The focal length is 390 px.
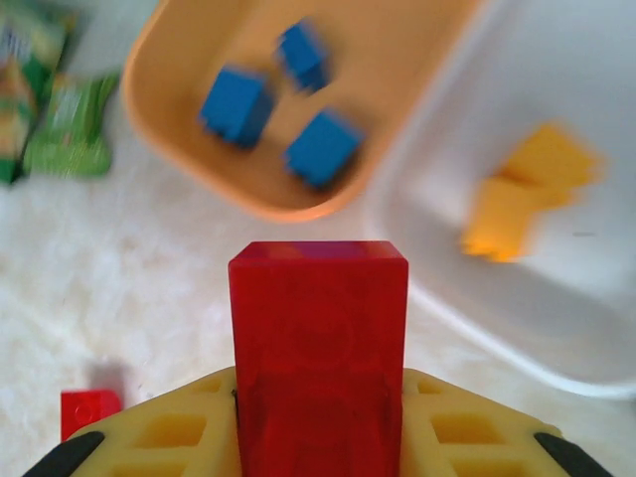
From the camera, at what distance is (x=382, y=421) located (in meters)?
0.069

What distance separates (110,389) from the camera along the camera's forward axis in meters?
0.282

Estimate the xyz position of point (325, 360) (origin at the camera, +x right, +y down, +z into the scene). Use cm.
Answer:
(0.1, 2.0, 6.6)

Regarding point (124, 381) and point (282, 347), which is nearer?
point (282, 347)

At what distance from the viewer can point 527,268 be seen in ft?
0.790

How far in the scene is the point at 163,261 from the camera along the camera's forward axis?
0.285 m

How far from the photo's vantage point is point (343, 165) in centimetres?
24.0

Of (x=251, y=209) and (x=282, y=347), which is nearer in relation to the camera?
(x=282, y=347)

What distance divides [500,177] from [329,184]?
105 millimetres

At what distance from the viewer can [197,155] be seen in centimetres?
25.7

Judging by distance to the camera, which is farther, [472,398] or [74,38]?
[74,38]

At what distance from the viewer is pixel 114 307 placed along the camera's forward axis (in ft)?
0.944

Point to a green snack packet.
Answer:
(59,128)

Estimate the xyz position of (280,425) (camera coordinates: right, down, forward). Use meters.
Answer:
(-0.007, 0.032, 0.068)

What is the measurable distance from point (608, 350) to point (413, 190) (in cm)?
15.1

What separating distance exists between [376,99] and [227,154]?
110 mm

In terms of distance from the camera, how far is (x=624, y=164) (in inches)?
9.34

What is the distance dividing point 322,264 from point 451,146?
21.7cm

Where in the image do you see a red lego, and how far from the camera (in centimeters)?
(319, 337), 6.6 centimeters
